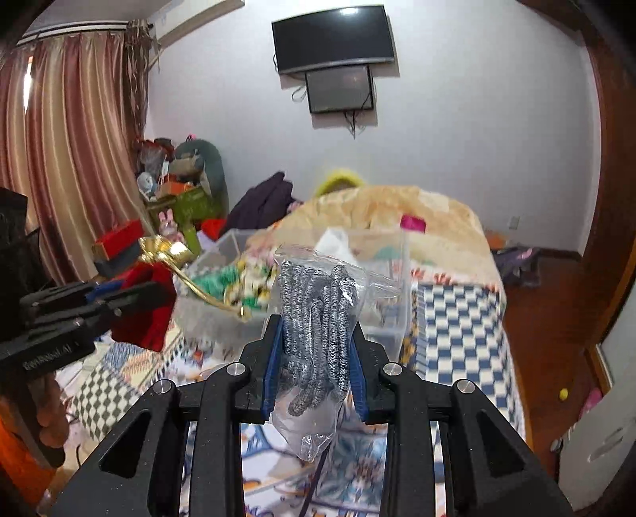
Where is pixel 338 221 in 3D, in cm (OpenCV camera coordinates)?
(9.3, -14.3, 81.6)

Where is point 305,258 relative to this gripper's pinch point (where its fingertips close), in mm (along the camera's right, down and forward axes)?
(-4, -39, 5)

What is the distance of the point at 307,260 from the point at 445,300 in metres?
0.227

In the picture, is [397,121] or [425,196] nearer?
[425,196]

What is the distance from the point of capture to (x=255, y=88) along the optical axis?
1.352m

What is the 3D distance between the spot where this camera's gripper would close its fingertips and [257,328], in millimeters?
99

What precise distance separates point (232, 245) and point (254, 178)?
1522mm

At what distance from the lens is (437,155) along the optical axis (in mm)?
1290

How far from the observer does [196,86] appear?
55.24 inches

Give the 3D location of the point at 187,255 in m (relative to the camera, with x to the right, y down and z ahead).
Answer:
(-0.093, -0.006, 0.169)

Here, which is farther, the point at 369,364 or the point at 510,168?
the point at 510,168

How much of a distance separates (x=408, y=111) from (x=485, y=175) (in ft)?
2.117

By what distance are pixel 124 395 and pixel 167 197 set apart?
1563 mm

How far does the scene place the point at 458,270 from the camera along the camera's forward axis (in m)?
0.514

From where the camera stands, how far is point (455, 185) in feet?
4.422

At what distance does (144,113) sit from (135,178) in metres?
0.684

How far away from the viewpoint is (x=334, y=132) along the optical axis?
4.625 feet

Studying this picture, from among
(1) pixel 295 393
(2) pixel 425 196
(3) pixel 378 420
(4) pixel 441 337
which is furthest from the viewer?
(2) pixel 425 196

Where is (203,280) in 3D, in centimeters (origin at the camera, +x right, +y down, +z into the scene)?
(-11.7, 1.9, 24.9)

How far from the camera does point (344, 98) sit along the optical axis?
1.207 m

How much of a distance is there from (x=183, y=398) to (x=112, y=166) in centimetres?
202.5

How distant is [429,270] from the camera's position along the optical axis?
394 millimetres

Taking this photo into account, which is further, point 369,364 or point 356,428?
point 356,428

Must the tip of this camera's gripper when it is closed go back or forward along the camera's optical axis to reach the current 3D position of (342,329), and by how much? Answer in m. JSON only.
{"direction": "back", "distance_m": 0.027}

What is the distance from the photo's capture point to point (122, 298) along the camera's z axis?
0.122 meters

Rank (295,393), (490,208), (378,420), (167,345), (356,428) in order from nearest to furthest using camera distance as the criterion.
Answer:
(378,420) < (295,393) < (356,428) < (167,345) < (490,208)

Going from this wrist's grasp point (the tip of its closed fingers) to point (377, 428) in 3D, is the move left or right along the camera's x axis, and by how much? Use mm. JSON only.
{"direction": "right", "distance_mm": 54}
